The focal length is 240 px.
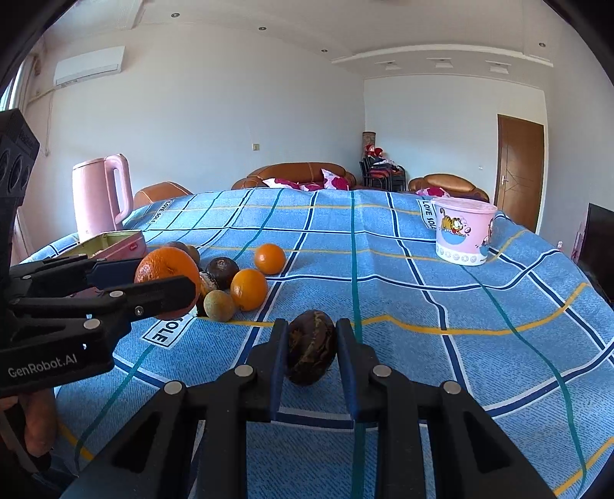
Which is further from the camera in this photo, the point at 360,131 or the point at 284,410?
the point at 360,131

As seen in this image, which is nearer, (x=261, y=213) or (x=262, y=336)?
(x=262, y=336)

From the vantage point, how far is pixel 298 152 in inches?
123.25

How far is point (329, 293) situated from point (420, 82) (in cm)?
472.4

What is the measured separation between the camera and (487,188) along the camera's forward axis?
291.8 cm

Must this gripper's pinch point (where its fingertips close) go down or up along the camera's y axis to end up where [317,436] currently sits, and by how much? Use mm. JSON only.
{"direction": "down", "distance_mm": 50}

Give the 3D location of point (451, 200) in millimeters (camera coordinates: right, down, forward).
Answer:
(212, -96, 298)

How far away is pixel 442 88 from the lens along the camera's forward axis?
9.021 feet

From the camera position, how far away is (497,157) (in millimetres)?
2630

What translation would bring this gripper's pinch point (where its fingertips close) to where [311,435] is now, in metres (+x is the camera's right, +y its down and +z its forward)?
(0.000, 0.050, -0.032)

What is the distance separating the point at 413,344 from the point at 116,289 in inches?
7.23

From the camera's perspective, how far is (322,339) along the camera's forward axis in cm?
10.9

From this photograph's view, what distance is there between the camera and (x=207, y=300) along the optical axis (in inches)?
7.10

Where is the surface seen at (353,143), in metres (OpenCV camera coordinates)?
(0.807, -2.229, 3.908)

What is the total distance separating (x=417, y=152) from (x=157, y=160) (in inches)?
155.33

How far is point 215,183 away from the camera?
95.41 inches

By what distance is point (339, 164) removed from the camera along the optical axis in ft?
12.415

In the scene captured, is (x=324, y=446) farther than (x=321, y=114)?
No

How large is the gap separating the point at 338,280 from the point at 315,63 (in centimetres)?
410.2

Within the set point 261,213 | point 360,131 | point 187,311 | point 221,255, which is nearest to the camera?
point 187,311

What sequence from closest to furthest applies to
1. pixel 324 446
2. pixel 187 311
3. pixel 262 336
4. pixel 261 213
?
pixel 324 446 → pixel 187 311 → pixel 262 336 → pixel 261 213

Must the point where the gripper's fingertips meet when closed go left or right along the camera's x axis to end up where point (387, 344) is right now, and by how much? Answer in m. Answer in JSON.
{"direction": "right", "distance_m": 0.051}

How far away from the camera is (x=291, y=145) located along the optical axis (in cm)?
300.7

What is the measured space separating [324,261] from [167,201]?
491 millimetres

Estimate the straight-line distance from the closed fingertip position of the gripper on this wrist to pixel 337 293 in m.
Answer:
0.090

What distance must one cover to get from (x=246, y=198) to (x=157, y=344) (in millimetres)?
400

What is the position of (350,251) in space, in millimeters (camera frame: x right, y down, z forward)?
(55, -17, 315)
